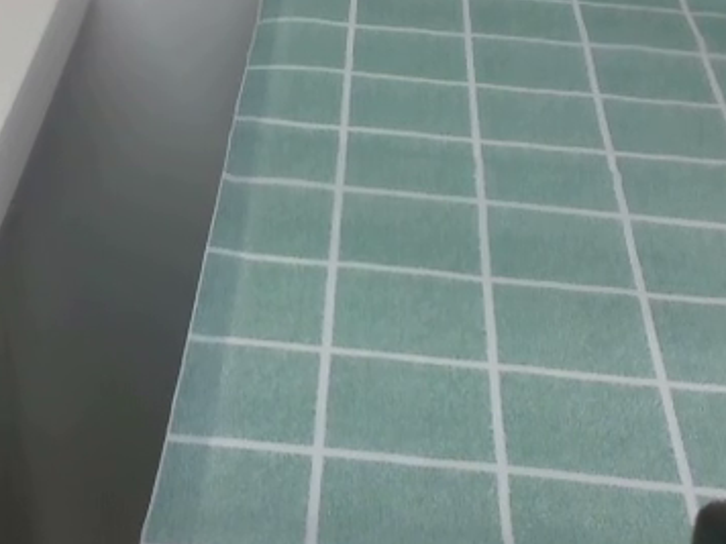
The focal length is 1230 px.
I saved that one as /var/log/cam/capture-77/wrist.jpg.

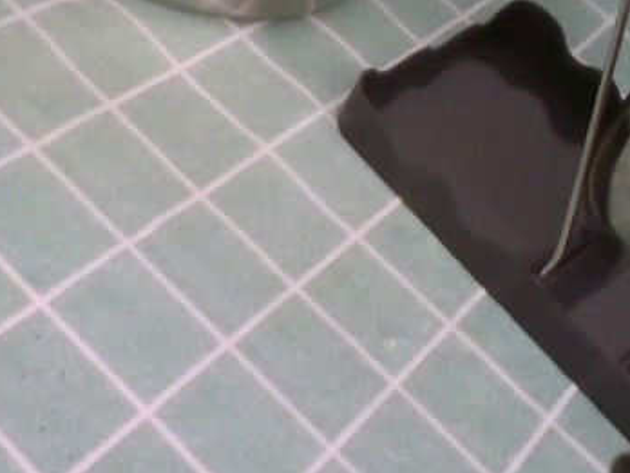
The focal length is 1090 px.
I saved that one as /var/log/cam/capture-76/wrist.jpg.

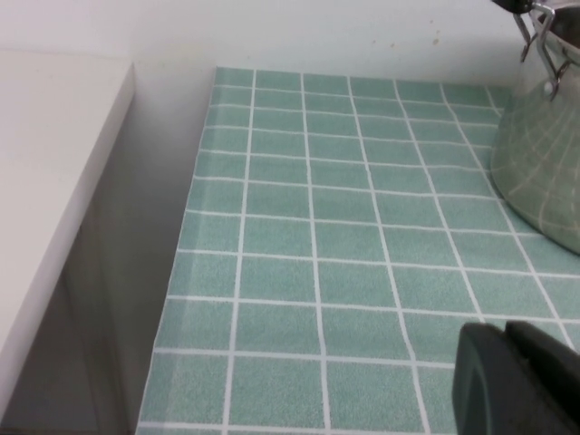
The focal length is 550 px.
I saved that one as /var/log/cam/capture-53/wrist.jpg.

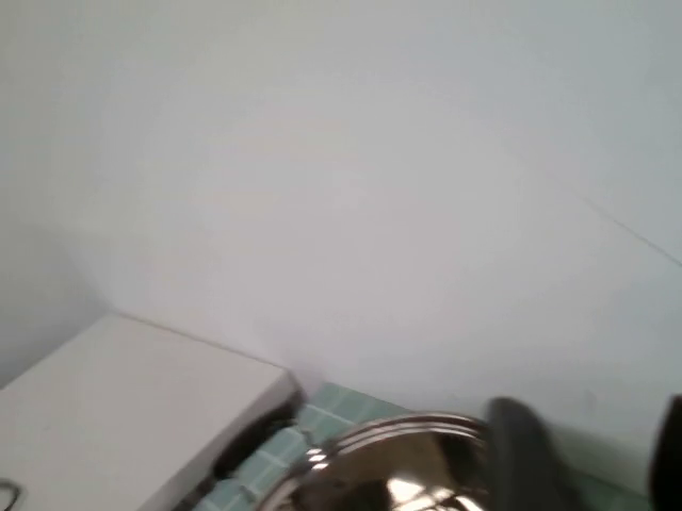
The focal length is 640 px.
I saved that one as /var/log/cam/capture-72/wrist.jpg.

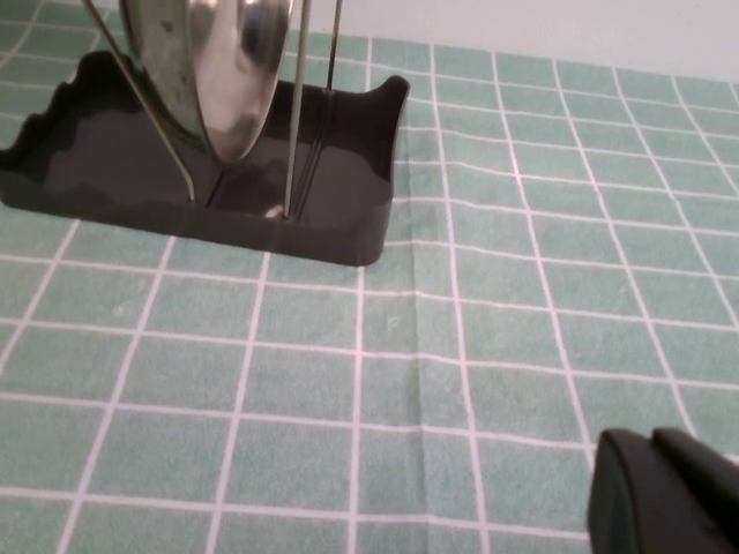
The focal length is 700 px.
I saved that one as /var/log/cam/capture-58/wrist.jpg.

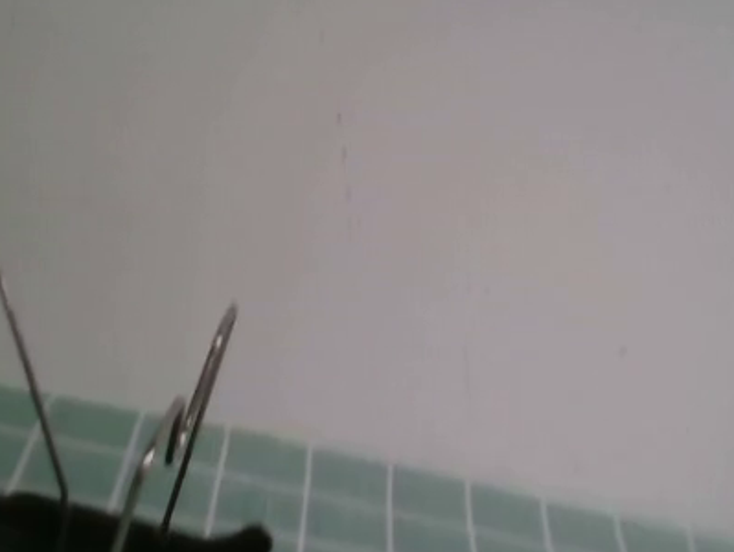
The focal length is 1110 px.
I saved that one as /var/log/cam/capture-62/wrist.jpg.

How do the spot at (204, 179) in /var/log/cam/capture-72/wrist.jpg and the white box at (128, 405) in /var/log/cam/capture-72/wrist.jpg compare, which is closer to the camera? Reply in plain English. Of the spot at (204, 179) in /var/log/cam/capture-72/wrist.jpg and the white box at (128, 405) in /var/log/cam/capture-72/wrist.jpg, nearest the camera position is the spot at (204, 179) in /var/log/cam/capture-72/wrist.jpg.
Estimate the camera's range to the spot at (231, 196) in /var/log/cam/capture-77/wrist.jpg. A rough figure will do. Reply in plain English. The distance from the camera to the spot at (231, 196) in /var/log/cam/capture-77/wrist.jpg is 40 centimetres.
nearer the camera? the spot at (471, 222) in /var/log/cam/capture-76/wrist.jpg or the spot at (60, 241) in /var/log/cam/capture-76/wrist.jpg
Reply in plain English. Of the spot at (471, 222) in /var/log/cam/capture-76/wrist.jpg and the spot at (60, 241) in /var/log/cam/capture-76/wrist.jpg, the one in front from the camera's view is the spot at (60, 241) in /var/log/cam/capture-76/wrist.jpg.
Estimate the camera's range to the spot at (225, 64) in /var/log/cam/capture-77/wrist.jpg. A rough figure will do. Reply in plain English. In camera coordinates, the spot at (225, 64) in /var/log/cam/capture-77/wrist.jpg has a depth of 58 centimetres.
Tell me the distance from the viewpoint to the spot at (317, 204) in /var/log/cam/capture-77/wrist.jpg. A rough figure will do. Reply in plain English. The scene depth at the spot at (317, 204) in /var/log/cam/capture-77/wrist.jpg is 40 centimetres.
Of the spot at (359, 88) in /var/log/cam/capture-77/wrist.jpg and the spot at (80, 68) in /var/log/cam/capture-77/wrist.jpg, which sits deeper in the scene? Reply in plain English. For the spot at (359, 88) in /var/log/cam/capture-77/wrist.jpg versus the spot at (80, 68) in /var/log/cam/capture-77/wrist.jpg, the deeper object is the spot at (80, 68) in /var/log/cam/capture-77/wrist.jpg.
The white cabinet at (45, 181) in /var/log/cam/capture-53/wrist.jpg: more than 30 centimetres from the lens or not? yes
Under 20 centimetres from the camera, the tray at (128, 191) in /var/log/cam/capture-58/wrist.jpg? no
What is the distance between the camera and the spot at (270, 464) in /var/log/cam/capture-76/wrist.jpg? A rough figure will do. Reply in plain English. The distance between the camera and the spot at (270, 464) in /var/log/cam/capture-76/wrist.jpg comes out to 34 centimetres.
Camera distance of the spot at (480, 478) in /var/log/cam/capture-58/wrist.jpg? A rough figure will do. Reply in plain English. The estimated depth of the spot at (480, 478) in /var/log/cam/capture-58/wrist.jpg from the camera is 28 centimetres.
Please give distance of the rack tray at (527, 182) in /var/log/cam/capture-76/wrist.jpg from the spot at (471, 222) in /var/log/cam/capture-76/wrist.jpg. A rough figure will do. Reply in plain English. Taking depth into account, the rack tray at (527, 182) in /var/log/cam/capture-76/wrist.jpg and the spot at (471, 222) in /var/log/cam/capture-76/wrist.jpg are 6 centimetres apart.
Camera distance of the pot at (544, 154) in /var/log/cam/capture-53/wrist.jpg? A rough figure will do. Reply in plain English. The scene depth at the pot at (544, 154) in /var/log/cam/capture-53/wrist.jpg is 38 centimetres.
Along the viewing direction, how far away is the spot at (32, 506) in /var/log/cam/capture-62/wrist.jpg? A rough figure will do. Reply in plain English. The image puts the spot at (32, 506) in /var/log/cam/capture-62/wrist.jpg at a depth of 53 centimetres.
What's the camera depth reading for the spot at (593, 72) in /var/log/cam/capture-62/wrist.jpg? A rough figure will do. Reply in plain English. The range from the camera to the spot at (593, 72) in /var/log/cam/capture-62/wrist.jpg is 58 centimetres.
